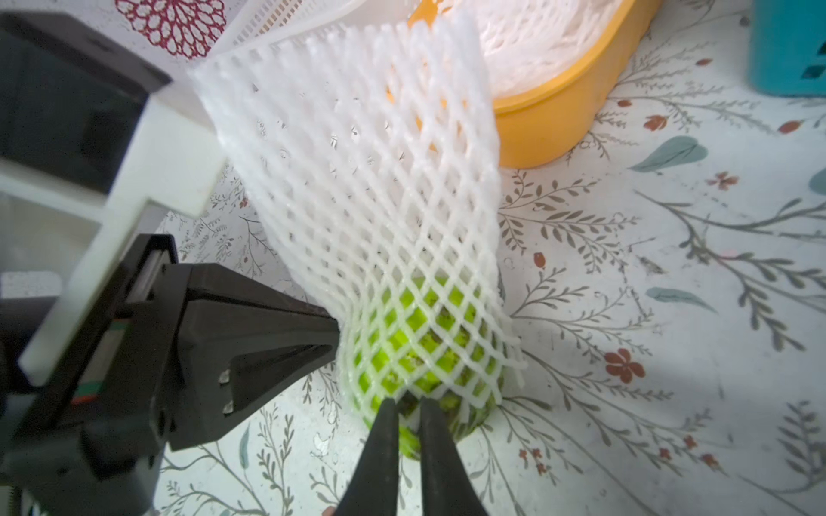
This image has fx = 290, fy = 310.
the yellow tub at (546, 117) lateral side vs the fingertips: right
Tool tip up/down in camera frame to the yellow tub at (546, 117): up
approach-axis distance from fingertips to the yellow tub at (546, 117): 11 centimeters
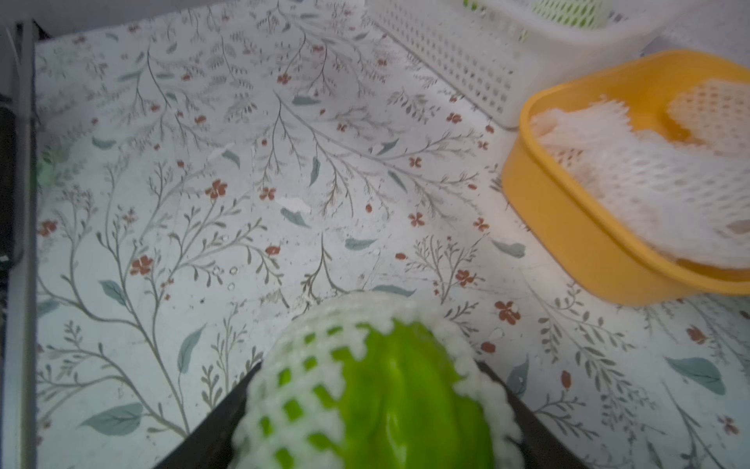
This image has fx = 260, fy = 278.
the yellow tray at (605, 258) lateral side vs the fingertips: right
approach-axis distance from fingertips to the yellow tray at (605, 258): 8 centimeters
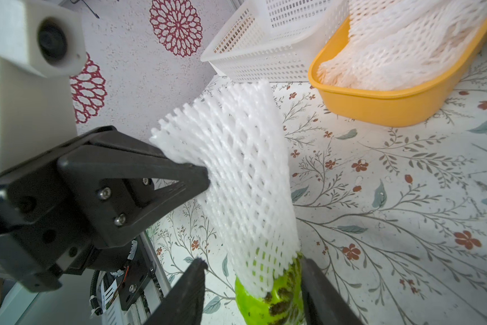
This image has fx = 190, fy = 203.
the yellow tub at (391, 108) lateral side vs the fingertips: right
approach-axis distance from fingertips to the yellow tub at (391, 108): 15 centimeters
